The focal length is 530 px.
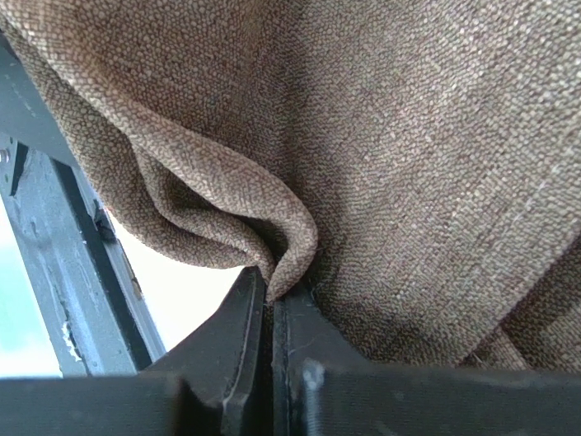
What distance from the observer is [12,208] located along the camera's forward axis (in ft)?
1.276

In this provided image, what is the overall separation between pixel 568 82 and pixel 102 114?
8.5 centimetres

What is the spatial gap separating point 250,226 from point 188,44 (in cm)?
4.4

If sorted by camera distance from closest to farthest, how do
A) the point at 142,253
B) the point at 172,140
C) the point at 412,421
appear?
the point at 412,421, the point at 172,140, the point at 142,253

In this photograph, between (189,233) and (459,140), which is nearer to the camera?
(459,140)

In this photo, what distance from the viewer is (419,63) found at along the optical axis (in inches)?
4.30

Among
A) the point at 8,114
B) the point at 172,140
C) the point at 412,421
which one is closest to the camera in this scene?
the point at 412,421

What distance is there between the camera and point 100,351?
299mm

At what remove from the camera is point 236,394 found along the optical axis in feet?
0.215

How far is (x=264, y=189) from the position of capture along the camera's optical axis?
0.119m

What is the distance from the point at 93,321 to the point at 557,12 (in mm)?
283

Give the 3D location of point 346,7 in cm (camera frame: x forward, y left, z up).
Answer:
(12.2, -1.3, 4.8)

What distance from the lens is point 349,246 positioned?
127 mm

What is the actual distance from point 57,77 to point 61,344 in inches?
11.44

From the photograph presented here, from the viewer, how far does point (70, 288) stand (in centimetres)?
32.5

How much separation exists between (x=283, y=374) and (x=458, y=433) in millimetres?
50

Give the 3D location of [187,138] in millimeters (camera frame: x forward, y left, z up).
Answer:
(110, 22, 16)

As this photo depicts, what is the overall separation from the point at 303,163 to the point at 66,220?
0.223m

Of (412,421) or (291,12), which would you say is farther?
(291,12)

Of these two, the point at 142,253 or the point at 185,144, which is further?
the point at 142,253

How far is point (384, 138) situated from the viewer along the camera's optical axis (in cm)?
11.8

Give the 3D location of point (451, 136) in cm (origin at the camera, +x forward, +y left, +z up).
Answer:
(10.4, -3.1, 1.6)

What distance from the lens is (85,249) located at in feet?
0.966
